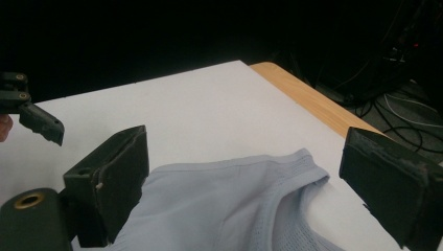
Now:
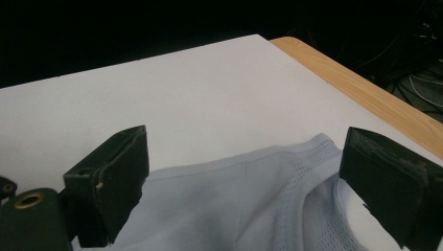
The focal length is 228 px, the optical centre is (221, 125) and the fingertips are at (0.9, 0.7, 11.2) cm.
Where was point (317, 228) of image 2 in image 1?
[283, 223]
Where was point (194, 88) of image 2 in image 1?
[184, 108]
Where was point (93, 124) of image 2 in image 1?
[96, 139]
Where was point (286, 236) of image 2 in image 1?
[262, 225]
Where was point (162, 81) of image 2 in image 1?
[156, 101]
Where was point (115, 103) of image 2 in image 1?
[115, 120]
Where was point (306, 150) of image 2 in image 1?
[290, 161]
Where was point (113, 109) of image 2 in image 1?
[113, 125]
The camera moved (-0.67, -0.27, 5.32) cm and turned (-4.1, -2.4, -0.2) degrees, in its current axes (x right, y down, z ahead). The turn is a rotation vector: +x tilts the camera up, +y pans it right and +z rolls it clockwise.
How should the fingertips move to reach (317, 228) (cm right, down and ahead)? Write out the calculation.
In image 1: (283, 223)
Lens distortion: small
With the camera's turn undone = (283, 223) rotated by (4.1, 2.4, 0.2) degrees = (291, 205)
Disparity in x = 291 − 317 = -26 px
Pixels from centre = 291 − 221 = 70 px
Depth = (focal length × move right − pixels from centre × move ahead) / disparity = (228 × (-0.67) − 70 × 5.32) / (-26) = (-152.76 − 372.4) / (-26) = -525.16 / (-26) = 20.2 cm
Right of the camera = (x − centre x) × depth / focal length = (317 − 221) × 20.2 / 228 = 8.5 cm
Down from the camera = (y − centre y) × depth / focal length = (228 − 125) × 20.2 / 228 = 9.1 cm
From the fingertips = (right, down, depth) − fingertips = (8.5, 9.1, 20.2) − (0.9, 0.7, 11.2) = (7.6, 8.4, 9.0) cm
Between the fingers? no
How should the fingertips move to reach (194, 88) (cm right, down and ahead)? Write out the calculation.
In image 1: (184, 108)
Lens distortion: small
With the camera's turn undone = (184, 108) rotated by (4.1, 2.4, 0.2) degrees = (194, 92)
Disparity in y = 92 − 88 = 4 px, too small to triangulate
Estimated depth ≈ 34.1 cm
Right of the camera = (x − centre x) × depth / focal length = (194 − 221) × 34.1 / 228 = -4.0 cm
Down from the camera = (y − centre y) × depth / focal length = (88 − 125) × 34.1 / 228 = -5.5 cm
From the fingertips = (right, down, depth) − fingertips = (-4.0, -5.5, 34.1) − (0.9, 0.7, 11.2) = (-4.9, -6.2, 22.9) cm
Between the fingers? no
